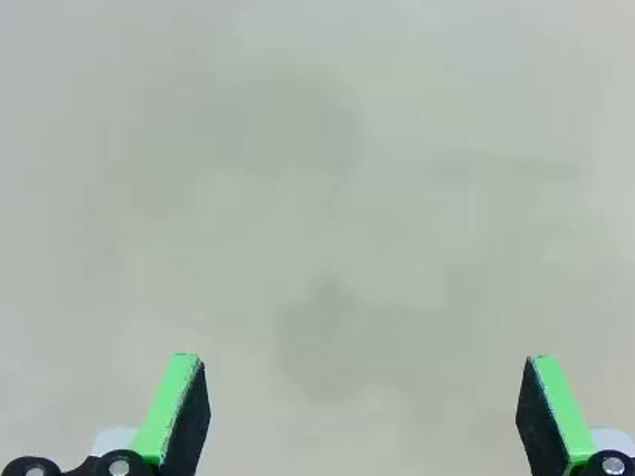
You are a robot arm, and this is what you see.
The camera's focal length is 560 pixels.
please estimate depth for the surface at <489, 51>
A) 27.9 cm
B) 49.6 cm

A

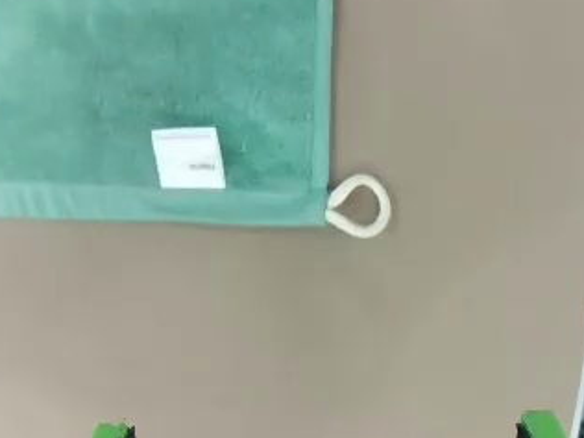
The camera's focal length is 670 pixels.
please estimate depth for the surface at <448, 311>
A) 21.0 cm
B) 9.1 cm
C) 13.8 cm
D) 31.9 cm

D

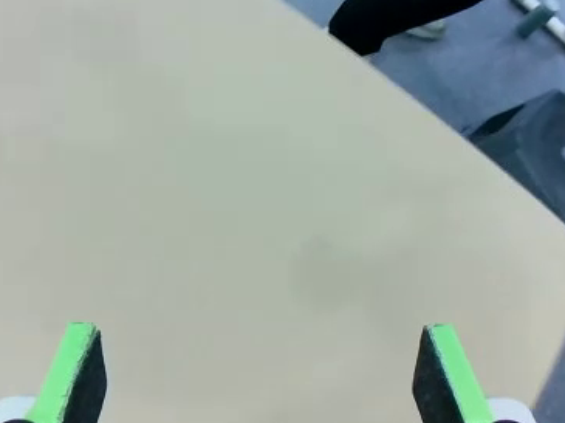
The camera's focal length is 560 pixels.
please estimate depth for the surface at <418, 296>
A) 51.4 cm
B) 77.4 cm
C) 34.1 cm

A

